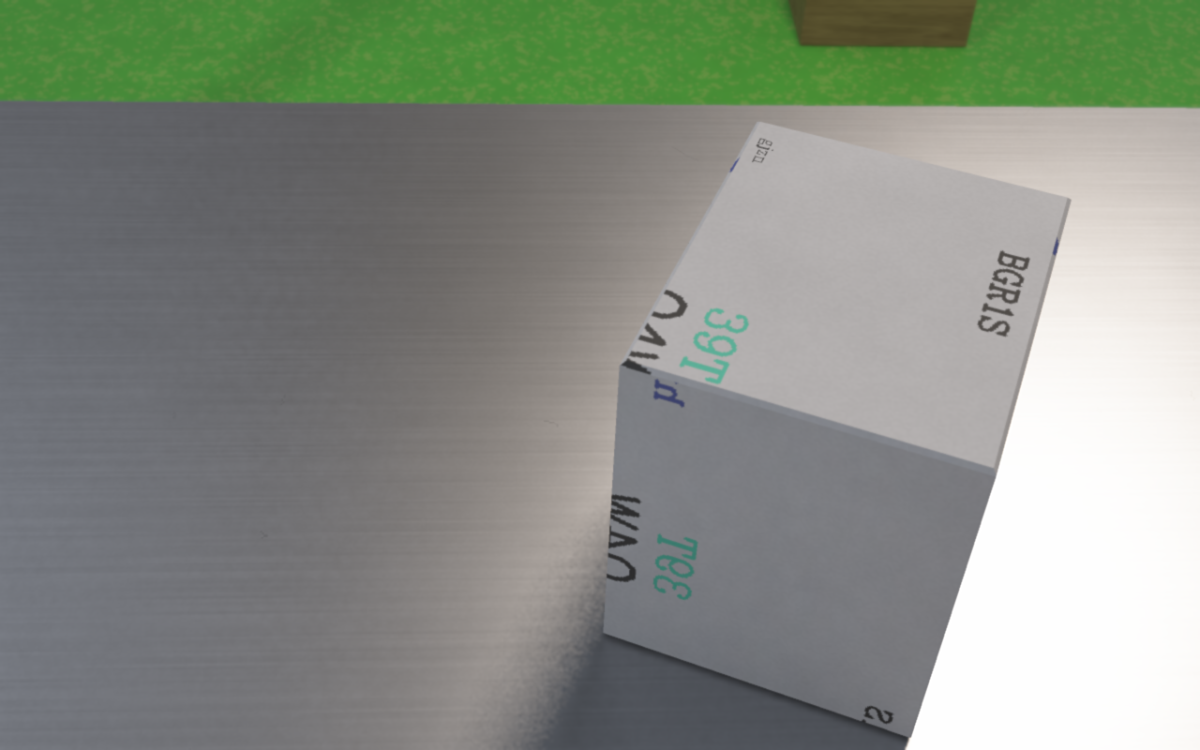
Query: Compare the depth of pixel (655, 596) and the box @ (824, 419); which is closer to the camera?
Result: The box @ (824, 419).
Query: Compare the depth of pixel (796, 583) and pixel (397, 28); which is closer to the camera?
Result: Pixel (796, 583).
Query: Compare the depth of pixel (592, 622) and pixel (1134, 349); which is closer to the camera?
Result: Pixel (592, 622).
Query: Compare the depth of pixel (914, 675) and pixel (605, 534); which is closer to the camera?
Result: Pixel (914, 675).
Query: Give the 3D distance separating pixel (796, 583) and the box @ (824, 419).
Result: 1.5 inches.
